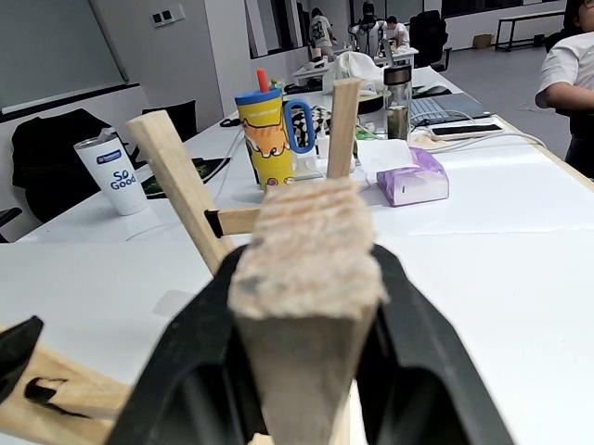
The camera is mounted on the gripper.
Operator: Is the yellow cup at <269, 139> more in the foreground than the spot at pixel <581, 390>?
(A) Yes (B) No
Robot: B
